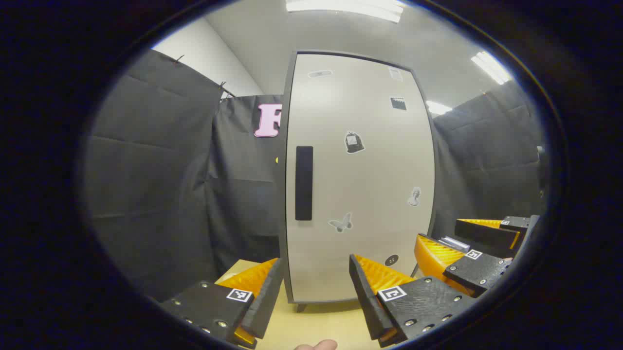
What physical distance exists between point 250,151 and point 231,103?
59.8 cm

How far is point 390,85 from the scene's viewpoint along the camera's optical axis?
0.309 m

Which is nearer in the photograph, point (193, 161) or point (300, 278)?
point (300, 278)

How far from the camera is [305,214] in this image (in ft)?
0.952

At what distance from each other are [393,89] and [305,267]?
0.549 meters

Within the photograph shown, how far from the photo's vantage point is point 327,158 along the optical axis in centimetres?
29.8

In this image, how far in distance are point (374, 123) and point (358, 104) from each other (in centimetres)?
6.1

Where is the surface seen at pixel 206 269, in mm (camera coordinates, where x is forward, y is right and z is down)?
(726, -735, 740)

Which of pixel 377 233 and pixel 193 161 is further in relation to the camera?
pixel 193 161

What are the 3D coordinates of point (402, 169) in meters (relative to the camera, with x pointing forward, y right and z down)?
(0.302, 0.204, -0.018)

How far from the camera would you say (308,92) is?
0.304 m

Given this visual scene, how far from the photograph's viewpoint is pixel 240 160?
39.86 inches

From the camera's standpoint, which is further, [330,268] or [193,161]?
[193,161]

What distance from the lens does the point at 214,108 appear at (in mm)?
1038

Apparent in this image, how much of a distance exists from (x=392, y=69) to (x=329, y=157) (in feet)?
1.280

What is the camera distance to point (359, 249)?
0.294 meters

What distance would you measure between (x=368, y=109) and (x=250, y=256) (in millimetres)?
1159

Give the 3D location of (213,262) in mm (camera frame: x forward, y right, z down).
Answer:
(814, -709, 710)

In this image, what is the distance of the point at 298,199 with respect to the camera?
11.46 inches

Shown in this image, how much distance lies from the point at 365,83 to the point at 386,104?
0.081 meters

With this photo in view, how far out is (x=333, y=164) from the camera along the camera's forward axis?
0.977 feet
